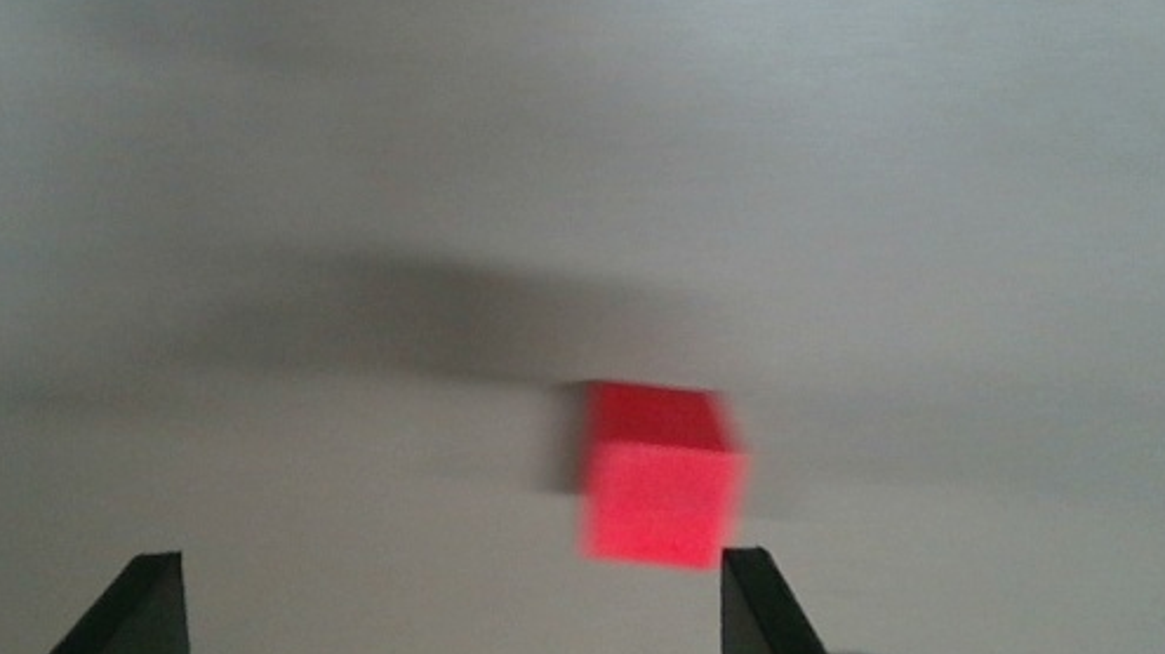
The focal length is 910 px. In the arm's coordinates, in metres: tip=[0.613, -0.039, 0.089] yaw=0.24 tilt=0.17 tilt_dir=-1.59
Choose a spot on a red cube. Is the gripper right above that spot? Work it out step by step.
Red cube: pixel (664, 481)
Where the gripper would land: (485, 361)
Error right in the image ~ 0.046 m
Error up in the image ~ -0.019 m
Image right, in the arm's axes = (cos(yaw), sin(yaw)) = (cos(0.24), sin(0.24)) = (0.971, 0.238)
Image up, in the arm's axes = (-sin(yaw), cos(yaw)) = (-0.238, 0.971)
Move = error right * image right + error up * image up = 0.046 * (0.971, 0.238) + (-0.019) * (-0.238, 0.971) = (0.049, -0.008) m
Target = tip + move = (0.613, -0.039) + (0.049, -0.008) = (0.662, -0.047) m
Distance to move = sqrt(0.049**2 + (-0.008)**2) = 0.050 m
Lined up (within 0.02 m)? 0.050 >= 0.02, so no
